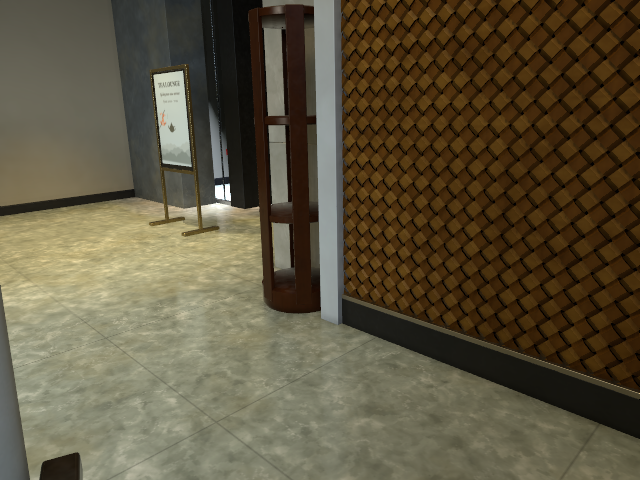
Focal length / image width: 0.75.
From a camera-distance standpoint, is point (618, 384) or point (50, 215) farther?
point (50, 215)

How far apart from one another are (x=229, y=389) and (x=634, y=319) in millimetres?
1343

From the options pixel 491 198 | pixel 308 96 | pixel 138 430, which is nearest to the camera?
pixel 138 430

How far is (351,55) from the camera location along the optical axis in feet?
6.517

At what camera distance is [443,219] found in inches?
71.60

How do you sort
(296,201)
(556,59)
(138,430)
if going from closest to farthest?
1. (556,59)
2. (138,430)
3. (296,201)

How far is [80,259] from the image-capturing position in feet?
11.267

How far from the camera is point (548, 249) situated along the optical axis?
1.592 m

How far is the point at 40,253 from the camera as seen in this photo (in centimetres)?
360.7

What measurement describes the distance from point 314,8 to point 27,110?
4265 millimetres

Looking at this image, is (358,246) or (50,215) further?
(50,215)

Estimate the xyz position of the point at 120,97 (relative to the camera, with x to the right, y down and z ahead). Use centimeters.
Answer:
(-232.2, -165.9, 565.4)

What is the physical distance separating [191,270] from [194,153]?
121.7 cm

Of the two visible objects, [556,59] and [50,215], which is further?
[50,215]

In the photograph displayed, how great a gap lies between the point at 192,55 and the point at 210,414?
4218 mm

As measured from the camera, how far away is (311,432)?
5.036ft

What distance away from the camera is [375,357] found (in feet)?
6.525

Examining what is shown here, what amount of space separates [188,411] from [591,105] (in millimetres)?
1592

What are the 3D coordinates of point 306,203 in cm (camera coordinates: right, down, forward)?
(-6.4, -17.2, 228.5)

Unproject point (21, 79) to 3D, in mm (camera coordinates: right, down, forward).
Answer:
(-3032, -1630, 4933)

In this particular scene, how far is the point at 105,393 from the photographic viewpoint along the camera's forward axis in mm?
1776

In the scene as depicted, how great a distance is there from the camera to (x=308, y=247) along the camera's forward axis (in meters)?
2.341

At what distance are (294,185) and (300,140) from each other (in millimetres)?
207
